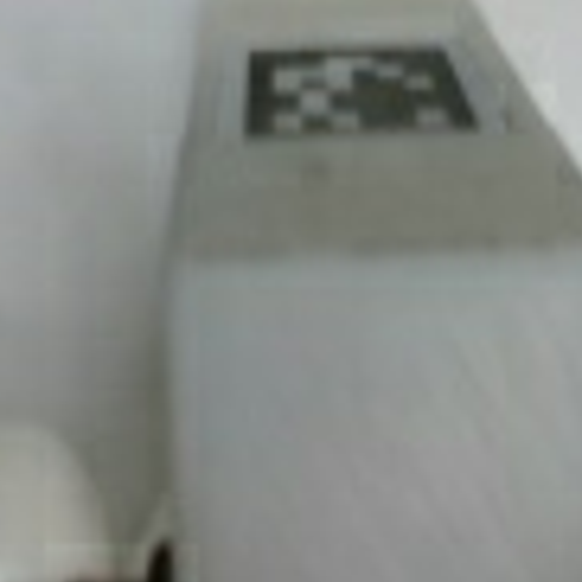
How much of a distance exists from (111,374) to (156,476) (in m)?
0.013

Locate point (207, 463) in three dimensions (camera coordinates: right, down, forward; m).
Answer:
(-0.005, 0.006, 0.067)

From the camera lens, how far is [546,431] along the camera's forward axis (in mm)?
68

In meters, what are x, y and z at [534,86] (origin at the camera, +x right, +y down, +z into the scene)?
(0.033, -0.016, 0.136)

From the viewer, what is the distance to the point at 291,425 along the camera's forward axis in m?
0.067

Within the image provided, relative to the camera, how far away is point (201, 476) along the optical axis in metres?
0.068

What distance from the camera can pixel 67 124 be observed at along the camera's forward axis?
0.517 feet

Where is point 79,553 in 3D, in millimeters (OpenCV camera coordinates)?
(-32, 22, 159)

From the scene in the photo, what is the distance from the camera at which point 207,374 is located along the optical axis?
0.218ft

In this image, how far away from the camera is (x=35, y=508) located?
15.5 centimetres

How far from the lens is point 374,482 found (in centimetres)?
6.8

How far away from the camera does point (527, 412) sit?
6.8 cm

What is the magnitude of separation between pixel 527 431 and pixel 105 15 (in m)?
0.101

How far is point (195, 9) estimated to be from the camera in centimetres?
15.6
